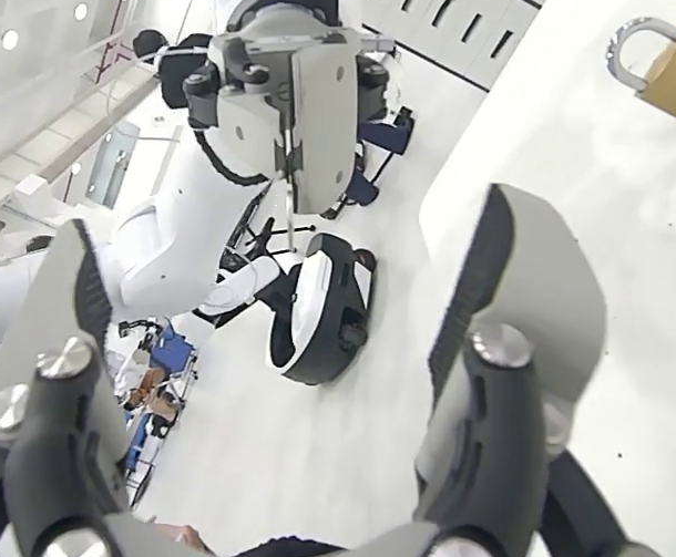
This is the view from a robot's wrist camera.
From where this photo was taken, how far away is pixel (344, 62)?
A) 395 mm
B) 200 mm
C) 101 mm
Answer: B) 200 mm
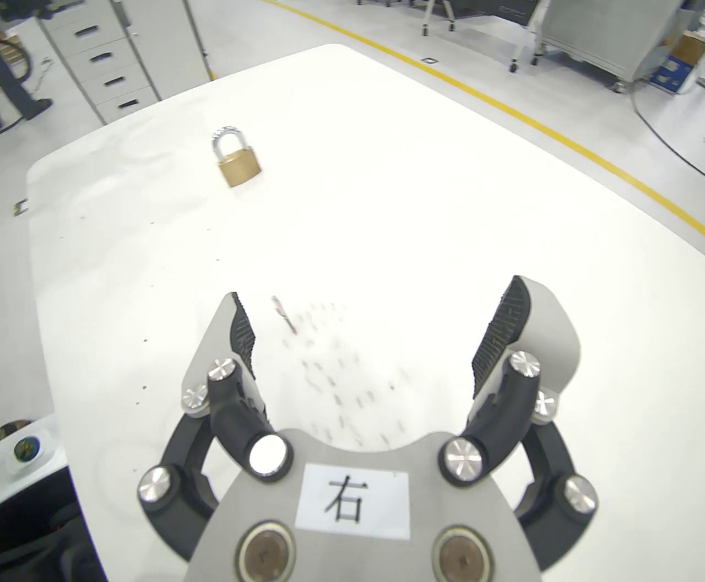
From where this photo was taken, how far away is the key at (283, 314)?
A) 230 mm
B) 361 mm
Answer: A) 230 mm
